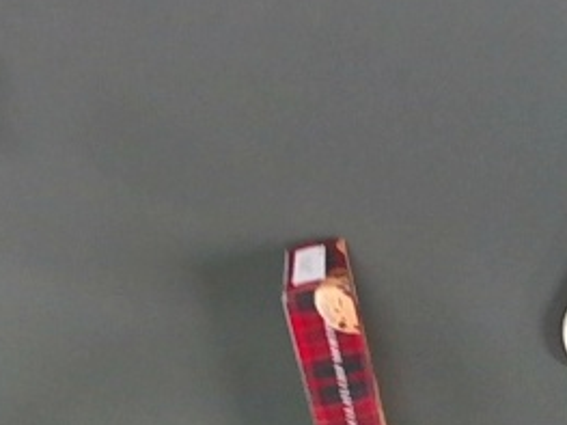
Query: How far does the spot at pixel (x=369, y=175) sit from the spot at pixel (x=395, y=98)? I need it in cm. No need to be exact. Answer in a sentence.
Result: Between the spot at pixel (x=395, y=98) and the spot at pixel (x=369, y=175), the distance is 5 cm.
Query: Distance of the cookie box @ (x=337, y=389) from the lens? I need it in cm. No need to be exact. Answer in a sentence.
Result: The depth of the cookie box @ (x=337, y=389) is 51 cm.
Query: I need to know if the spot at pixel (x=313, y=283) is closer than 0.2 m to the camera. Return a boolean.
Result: false
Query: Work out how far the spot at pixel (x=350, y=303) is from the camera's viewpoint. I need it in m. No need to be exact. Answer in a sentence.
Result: Measured from the camera, the spot at pixel (x=350, y=303) is 0.50 m away.
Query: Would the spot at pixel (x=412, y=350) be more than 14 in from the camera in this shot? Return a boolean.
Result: true
